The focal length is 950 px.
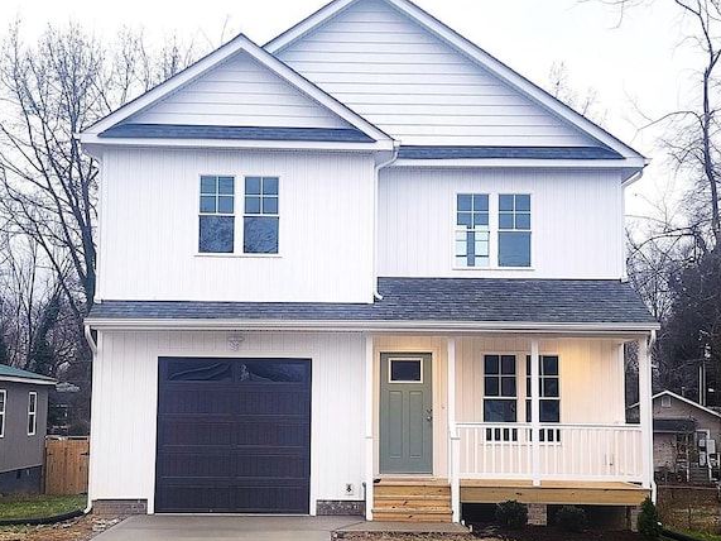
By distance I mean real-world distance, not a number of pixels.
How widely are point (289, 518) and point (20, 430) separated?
14.6m

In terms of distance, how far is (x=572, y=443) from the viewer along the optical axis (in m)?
14.8

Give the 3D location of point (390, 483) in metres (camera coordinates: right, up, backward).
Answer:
(0.47, -3.29, -14.65)

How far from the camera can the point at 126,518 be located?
1428 cm

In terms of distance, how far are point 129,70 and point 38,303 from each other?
58.9 ft

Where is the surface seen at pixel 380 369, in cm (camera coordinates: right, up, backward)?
(34, -166, -1591)

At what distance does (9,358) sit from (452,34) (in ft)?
104

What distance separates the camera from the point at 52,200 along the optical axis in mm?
31848

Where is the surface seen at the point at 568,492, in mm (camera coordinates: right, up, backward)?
(3140, -3339, -14272)

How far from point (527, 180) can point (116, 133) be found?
691cm

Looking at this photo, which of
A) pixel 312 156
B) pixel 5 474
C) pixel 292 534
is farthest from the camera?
pixel 5 474

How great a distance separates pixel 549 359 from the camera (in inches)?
634

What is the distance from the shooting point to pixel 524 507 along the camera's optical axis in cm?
1399

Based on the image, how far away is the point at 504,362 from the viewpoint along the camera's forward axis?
16049mm

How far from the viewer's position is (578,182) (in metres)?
16.4

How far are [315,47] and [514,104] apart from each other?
12.3 ft

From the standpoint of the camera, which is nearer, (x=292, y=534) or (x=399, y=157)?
(x=292, y=534)

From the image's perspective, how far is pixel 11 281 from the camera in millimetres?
45986

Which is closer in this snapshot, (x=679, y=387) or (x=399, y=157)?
(x=399, y=157)

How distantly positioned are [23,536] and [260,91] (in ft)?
25.3

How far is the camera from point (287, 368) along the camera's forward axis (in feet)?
49.8

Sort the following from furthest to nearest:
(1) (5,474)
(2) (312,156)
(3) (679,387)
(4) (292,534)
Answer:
(3) (679,387) → (1) (5,474) → (2) (312,156) → (4) (292,534)

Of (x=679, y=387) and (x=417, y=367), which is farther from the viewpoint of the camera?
(x=679, y=387)
